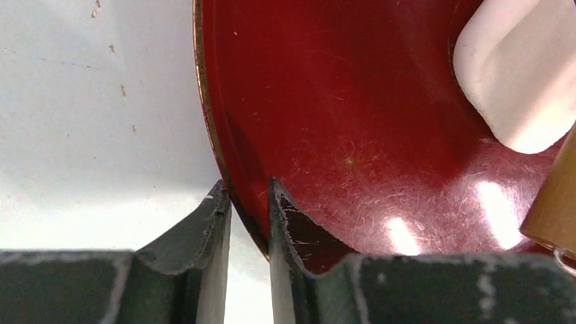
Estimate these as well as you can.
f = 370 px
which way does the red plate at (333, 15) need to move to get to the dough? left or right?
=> right
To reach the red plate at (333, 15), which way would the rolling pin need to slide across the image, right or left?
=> left
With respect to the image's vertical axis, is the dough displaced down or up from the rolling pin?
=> up
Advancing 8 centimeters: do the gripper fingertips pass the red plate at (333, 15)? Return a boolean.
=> true
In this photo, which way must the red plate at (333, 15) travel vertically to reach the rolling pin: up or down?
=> down
